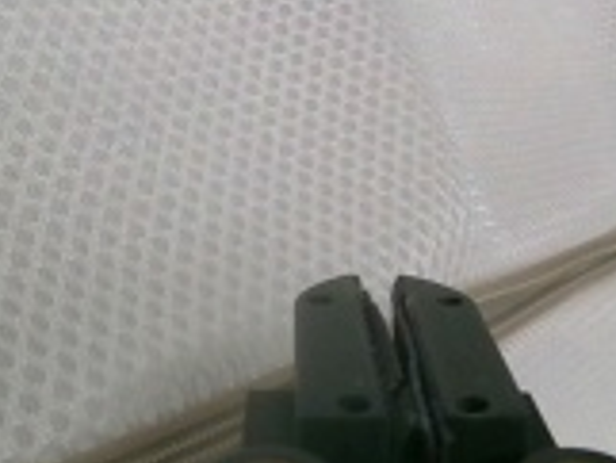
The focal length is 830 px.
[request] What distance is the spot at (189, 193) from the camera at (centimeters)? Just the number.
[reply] 15.2
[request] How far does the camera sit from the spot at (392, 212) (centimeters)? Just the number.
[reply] 19.5
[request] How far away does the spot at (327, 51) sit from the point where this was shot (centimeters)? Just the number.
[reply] 18.6
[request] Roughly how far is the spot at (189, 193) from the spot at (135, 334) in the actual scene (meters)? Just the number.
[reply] 0.028
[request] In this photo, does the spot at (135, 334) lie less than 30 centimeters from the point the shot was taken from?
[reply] yes
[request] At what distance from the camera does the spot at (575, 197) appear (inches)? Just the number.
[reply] 10.6
